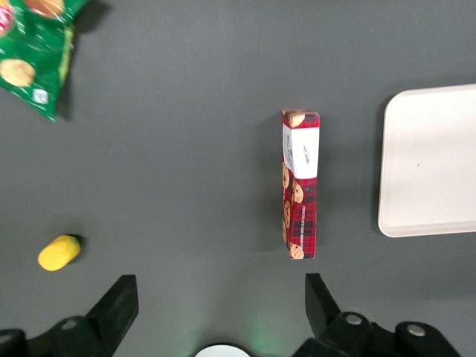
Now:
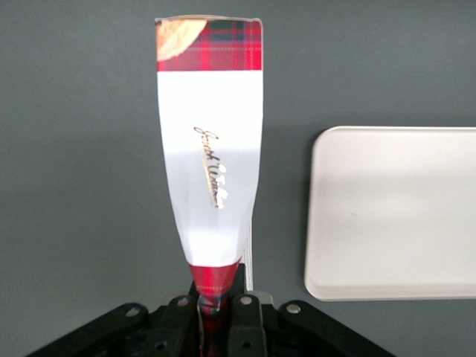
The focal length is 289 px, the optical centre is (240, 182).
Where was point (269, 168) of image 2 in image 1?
[349, 132]
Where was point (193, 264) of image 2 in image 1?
moved
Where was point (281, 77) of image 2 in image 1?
[359, 58]
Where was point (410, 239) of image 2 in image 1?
[468, 182]
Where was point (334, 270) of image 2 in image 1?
[402, 211]
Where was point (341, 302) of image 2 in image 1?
[408, 236]
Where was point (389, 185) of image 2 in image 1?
[449, 138]
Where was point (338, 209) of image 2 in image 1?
[406, 161]
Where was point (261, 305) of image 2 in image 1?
on the gripper
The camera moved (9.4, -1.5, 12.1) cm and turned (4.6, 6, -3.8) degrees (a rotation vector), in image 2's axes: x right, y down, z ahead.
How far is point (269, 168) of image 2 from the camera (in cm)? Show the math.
Match in image 1: (349, 132)
Lens distortion: small
With the camera's turn undone = (349, 132) rotated by (-4.6, -6, 3.8) degrees = (317, 163)
Disparity in x = 317 − 269 = 48 px
Pixels from centre = 317 − 240 = 77 px
Depth = (focal length × move right − pixels from centre × move ahead) / disparity = (289 × 9.4 − 77 × 12.1) / 48 = (2716.6 − 931.7) / 48 = 1784.9 / 48 = 37.2 cm
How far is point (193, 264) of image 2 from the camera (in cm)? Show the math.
Match in image 1: it moved, so can't triangulate
Estimated depth ≈ 11.5 cm
